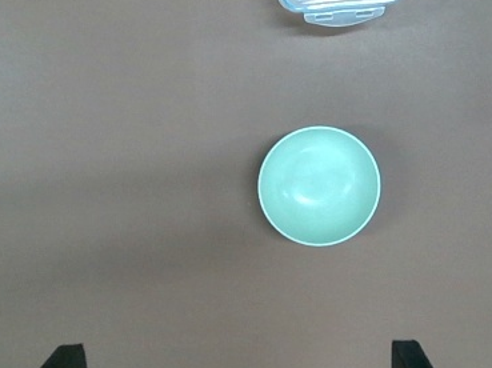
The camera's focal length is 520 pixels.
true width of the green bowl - 14.0 cm
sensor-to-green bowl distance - 61.5 cm
